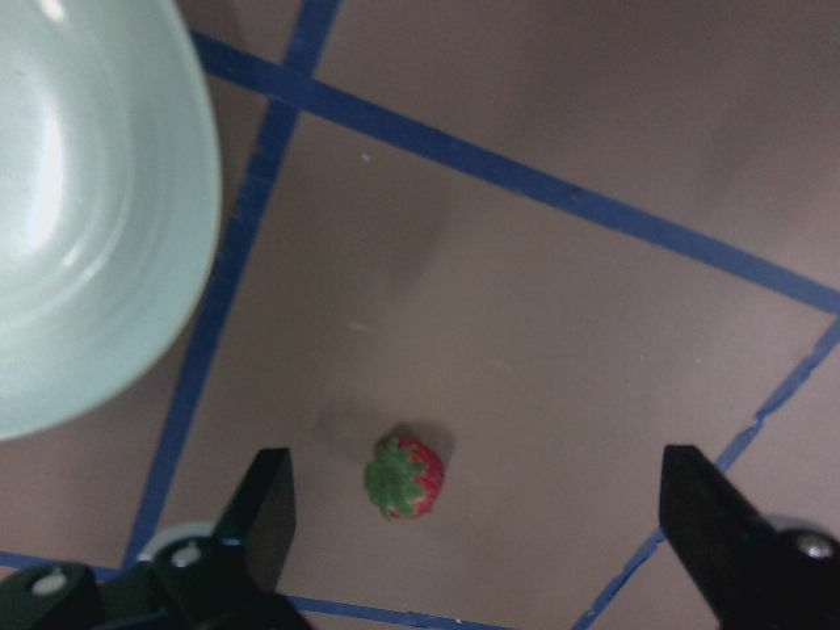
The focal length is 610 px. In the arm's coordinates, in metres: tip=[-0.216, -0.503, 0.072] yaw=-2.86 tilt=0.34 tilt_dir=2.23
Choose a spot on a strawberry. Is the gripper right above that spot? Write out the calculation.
Strawberry: pixel (403, 473)
Spot straight below the gripper: (436, 312)
Gap right in the image ≈ -0.017 m
Gap up in the image ≈ -0.059 m
Image right, in the arm's axes = (cos(yaw), sin(yaw)) = (cos(-2.86), sin(-2.86)) = (-0.961, -0.278)
Image up, in the arm's axes = (-sin(yaw), cos(yaw)) = (0.278, -0.961)
Move = gap right × image right + gap up × image up = -0.017 × (-0.961, -0.278) + (-0.059) × (0.278, -0.961) = (0.000, 0.061) m
Target = tip + move = (-0.216, -0.503) + (0.000, 0.061) = (-0.216, -0.442) m
Distance to move = √(0.000² + 0.061²) = 0.061 m
Lined up (within 0.02 m)? 0.061 ≥ 0.02, so no
